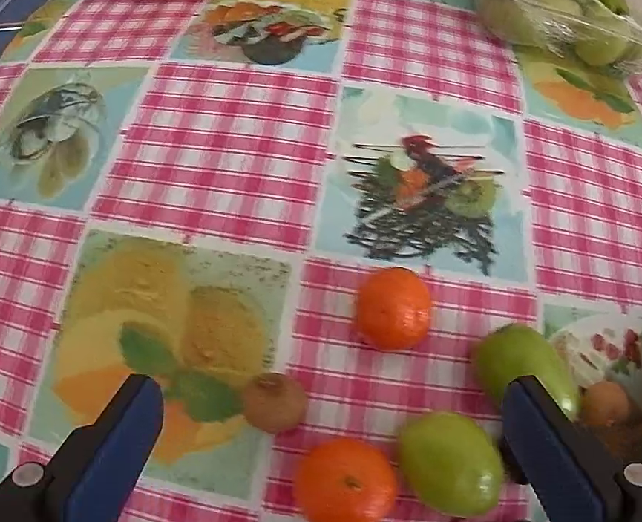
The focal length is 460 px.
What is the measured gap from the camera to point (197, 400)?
194mm

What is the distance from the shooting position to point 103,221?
9.00 inches

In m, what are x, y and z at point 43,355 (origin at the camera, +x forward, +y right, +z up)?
(0.197, -0.141, -0.048)

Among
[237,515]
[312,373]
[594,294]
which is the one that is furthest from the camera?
[594,294]

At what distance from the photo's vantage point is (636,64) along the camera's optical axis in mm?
282

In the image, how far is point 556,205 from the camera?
247mm

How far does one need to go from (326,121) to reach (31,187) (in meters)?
0.19

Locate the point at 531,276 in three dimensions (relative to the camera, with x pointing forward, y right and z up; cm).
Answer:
(22.7, 11.3, -0.9)

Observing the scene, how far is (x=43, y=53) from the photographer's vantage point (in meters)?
0.29

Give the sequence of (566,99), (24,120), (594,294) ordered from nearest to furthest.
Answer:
(594,294) → (24,120) → (566,99)

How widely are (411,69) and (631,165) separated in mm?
172

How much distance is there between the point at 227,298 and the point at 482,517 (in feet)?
0.52

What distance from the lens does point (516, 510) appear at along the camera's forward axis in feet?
0.58

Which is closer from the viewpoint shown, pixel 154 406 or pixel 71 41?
pixel 154 406

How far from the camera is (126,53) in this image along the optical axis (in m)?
0.28

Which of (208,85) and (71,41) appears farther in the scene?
(71,41)

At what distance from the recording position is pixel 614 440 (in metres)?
0.19

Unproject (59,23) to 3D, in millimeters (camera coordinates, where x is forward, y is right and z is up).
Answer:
(306, -226, 203)

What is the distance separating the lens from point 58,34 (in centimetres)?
29.8

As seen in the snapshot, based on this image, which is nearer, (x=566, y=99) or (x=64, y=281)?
(x=64, y=281)

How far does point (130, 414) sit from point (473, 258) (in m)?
0.19

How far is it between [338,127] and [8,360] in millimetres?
228

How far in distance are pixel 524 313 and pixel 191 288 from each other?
16.8 cm
